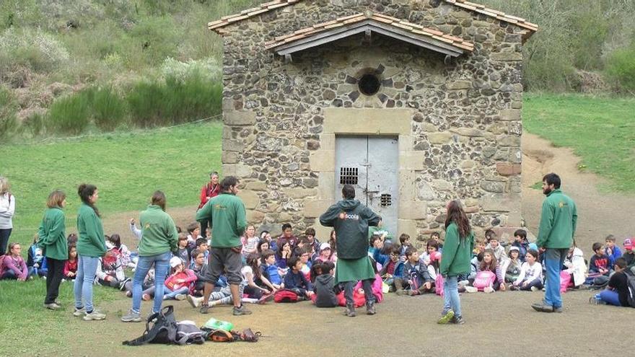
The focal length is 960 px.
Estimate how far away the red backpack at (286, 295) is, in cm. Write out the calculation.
Edge pixels: (273, 297), (299, 296)
Actual size: about 35.9 cm
Apparent size = sqrt((299 - 273)^2 + (297 - 296)^2) = 26 px
Distance from the camera = focal length * actual size / apparent size = 960 * 35.9 / 26 = 1325.5 cm
